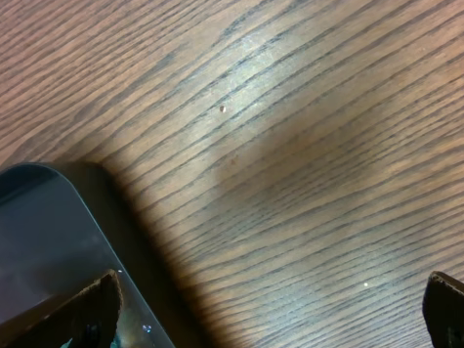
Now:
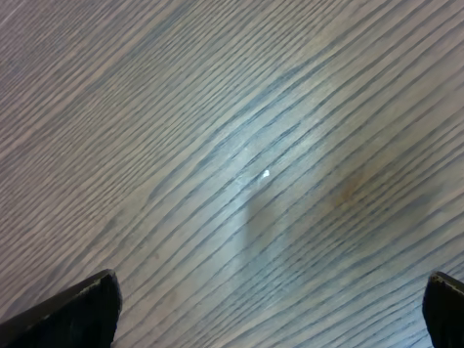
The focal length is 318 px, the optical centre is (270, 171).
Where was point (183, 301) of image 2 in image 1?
[244, 166]
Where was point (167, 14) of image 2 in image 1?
out of view
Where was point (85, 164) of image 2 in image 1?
out of view
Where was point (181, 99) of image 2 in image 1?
out of view
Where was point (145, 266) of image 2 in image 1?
[204, 119]
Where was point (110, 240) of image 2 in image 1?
[164, 81]
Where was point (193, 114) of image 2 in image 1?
out of view
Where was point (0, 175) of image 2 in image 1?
out of view
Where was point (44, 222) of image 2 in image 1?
[74, 44]
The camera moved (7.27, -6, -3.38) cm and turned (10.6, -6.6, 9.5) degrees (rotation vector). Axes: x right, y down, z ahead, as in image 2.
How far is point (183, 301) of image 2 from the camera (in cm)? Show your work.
In image 1: (244, 166)
Lens distortion: small
With the camera's turn undone = (244, 166) rotated by (-10.6, 6.6, -9.5) degrees = (285, 226)
Parallax in x = 285 - 183 = 102 px
Pixels from centre = 285 - 270 = 15 px
Depth = (focal length * move right - pixels from centre * move ahead) / parallax = (318 * 7.27 - 15 * (-3.38)) / 102 = (2311.86 - (-50.7)) / 102 = 2362.56 / 102 = 23.2 cm
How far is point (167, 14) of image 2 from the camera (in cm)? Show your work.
In image 1: out of view, so can't triangulate
Depth by eye: about 22.1 cm
